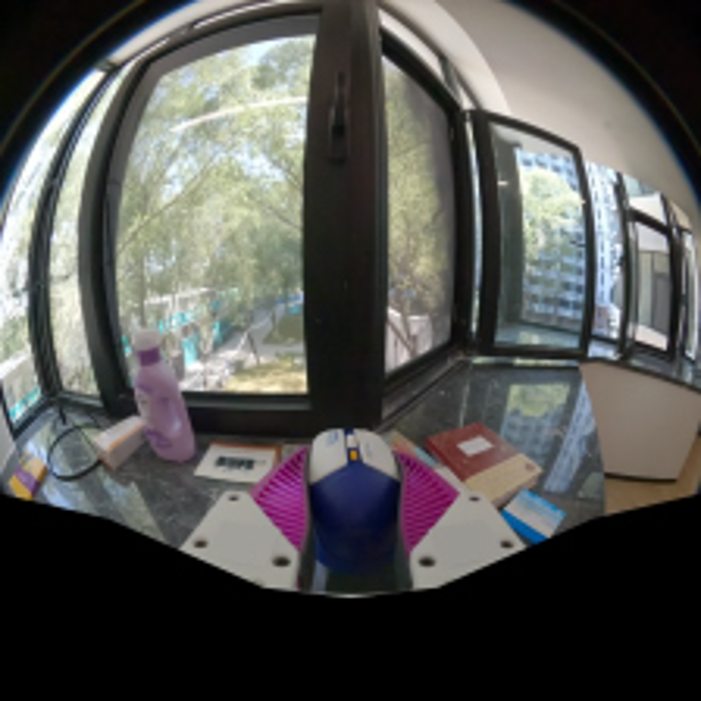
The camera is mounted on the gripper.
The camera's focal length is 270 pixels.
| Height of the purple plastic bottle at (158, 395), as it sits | 25.5 centimetres |
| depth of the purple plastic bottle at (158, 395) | 40.8 centimetres |
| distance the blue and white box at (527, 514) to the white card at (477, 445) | 20.1 centimetres |
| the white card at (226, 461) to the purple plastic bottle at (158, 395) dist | 18.6 centimetres |
